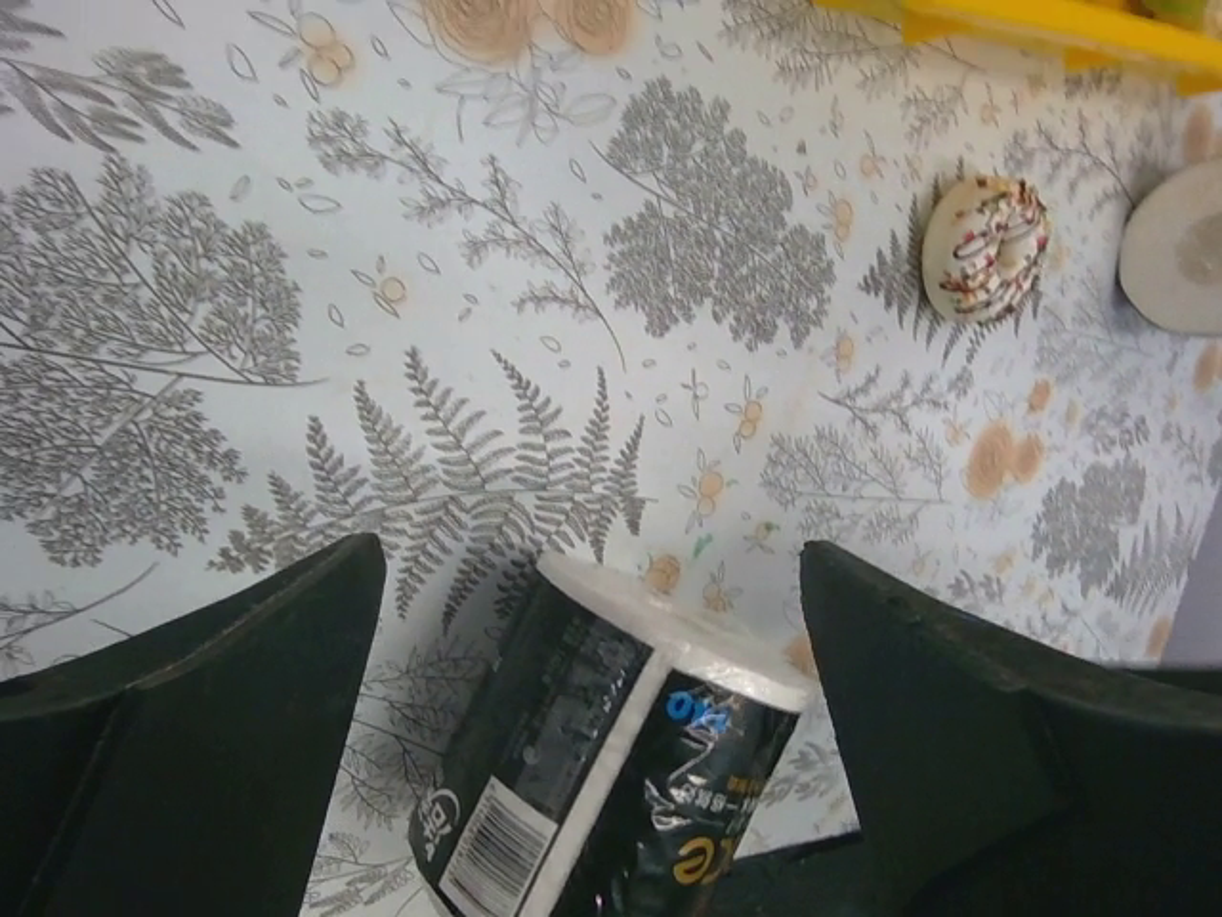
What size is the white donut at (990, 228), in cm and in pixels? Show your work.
Real size ≈ 6.4 cm
Edges: (966, 321), (1002, 178)
Apparent size = √((1002 − 966)² + (321 − 178)²) = 147 px
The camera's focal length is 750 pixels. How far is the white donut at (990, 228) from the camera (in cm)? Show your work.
Depth = focal length × real size / apparent size = 750 × 6.4 / 147 = 32.7 cm
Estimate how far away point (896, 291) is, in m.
0.355
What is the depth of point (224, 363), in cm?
21.1
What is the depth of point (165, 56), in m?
0.187
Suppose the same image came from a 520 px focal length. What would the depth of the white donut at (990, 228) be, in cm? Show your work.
Depth = focal length × real size / apparent size = 520 × 6.4 / 147 = 22.6 cm
